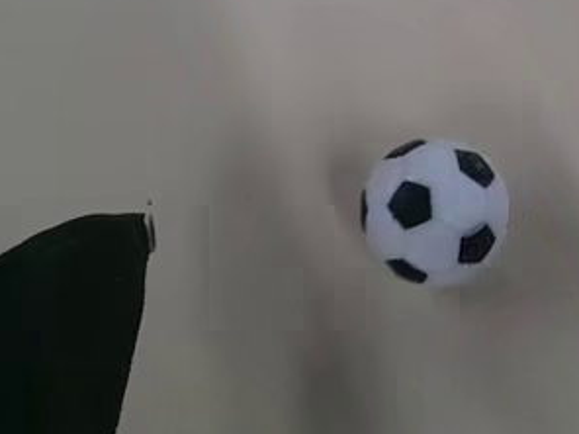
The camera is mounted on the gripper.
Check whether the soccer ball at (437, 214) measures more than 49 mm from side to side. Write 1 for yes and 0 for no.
0
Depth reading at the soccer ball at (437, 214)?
113 mm
